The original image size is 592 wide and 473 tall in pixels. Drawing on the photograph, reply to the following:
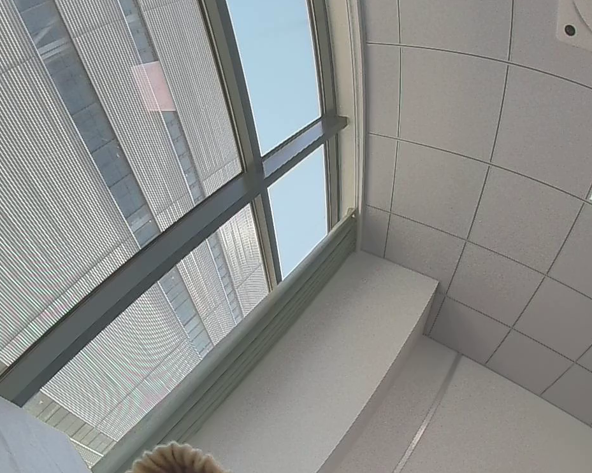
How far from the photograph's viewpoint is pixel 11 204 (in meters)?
0.867

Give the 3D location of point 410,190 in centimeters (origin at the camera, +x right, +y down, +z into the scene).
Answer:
(81.4, -33.9, 241.9)

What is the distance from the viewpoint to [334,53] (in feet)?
7.207

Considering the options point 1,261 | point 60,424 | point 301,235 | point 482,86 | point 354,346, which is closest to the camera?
point 1,261

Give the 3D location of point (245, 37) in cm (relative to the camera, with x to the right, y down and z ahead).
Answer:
(-21.2, -103.7, 162.4)

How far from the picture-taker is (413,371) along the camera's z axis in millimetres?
2844

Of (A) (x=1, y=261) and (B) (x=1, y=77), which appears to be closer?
(B) (x=1, y=77)

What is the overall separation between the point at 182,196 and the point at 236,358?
1043 millimetres

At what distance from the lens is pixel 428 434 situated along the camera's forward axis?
2.405 metres

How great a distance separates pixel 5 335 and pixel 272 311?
5.126 ft

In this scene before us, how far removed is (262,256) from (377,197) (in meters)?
1.050

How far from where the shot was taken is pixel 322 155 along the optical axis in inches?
99.32

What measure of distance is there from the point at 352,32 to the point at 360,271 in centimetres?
177.3

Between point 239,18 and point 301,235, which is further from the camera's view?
point 301,235

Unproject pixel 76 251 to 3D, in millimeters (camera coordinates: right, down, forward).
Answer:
(-862, 28, 1133)

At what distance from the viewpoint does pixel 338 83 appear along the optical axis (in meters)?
2.321

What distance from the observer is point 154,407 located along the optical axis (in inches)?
60.53

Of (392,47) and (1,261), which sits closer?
(1,261)

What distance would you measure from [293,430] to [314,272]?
1149 millimetres

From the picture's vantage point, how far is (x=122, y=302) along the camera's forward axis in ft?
4.018

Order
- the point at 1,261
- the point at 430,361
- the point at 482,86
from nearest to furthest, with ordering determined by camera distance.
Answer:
1. the point at 1,261
2. the point at 482,86
3. the point at 430,361

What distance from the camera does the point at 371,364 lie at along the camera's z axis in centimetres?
218.0

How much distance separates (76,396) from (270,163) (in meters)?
1.616
